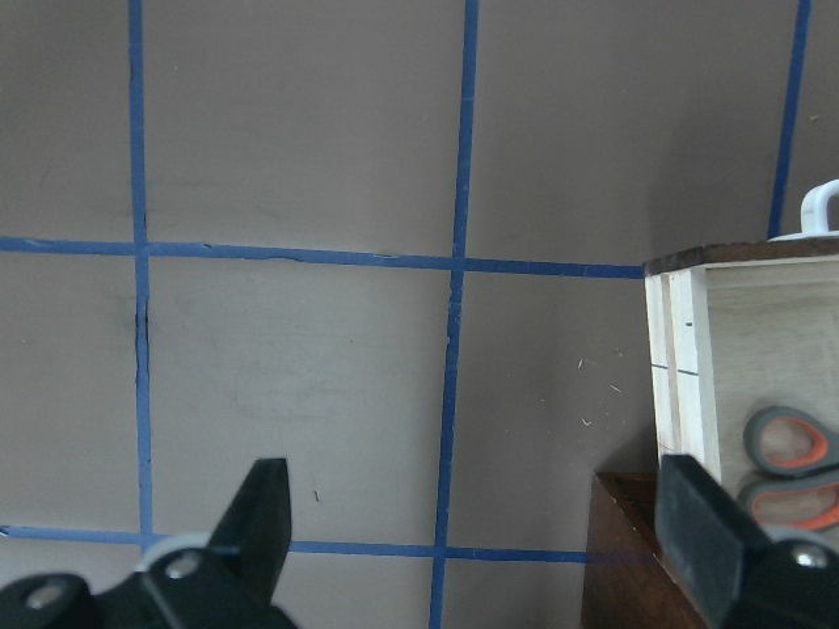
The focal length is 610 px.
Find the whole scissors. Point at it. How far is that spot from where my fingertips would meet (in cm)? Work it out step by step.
Where the fingertips would meet: pixel (474, 461), depth ≈ 15.9 cm
Whole scissors: pixel (788, 442), depth ≈ 36.8 cm
Forward = object depth − fingertip depth = 36.8 − 15.9 = 20.9 cm
Right of the fingertips ≈ 20.4 cm
Down from the fingertips ≈ 3.9 cm
Total distance = √(forward² + right² + down²) = √(20.9² + 20.4² + 3.9²) = 29.5 cm
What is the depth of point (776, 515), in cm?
36.9
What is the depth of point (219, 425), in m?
0.484
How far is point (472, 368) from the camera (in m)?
0.480
